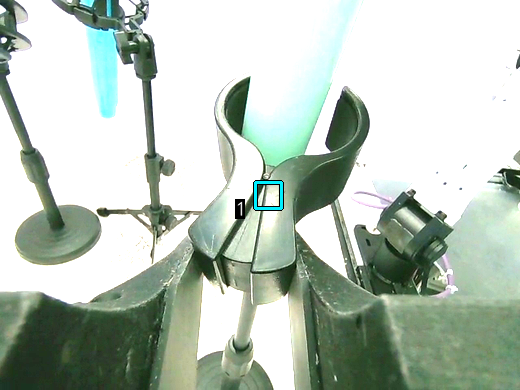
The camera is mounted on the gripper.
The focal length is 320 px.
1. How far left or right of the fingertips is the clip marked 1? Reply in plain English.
Close to 0.9 cm right.
